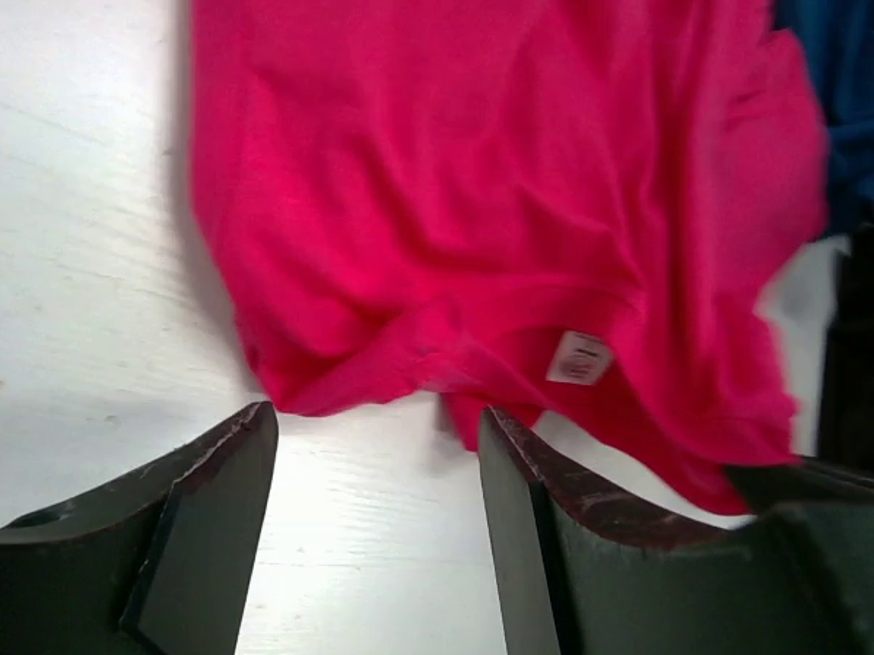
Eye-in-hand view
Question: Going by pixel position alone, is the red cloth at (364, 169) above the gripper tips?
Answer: Yes.

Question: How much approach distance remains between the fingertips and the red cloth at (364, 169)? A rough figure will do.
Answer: 10cm more.

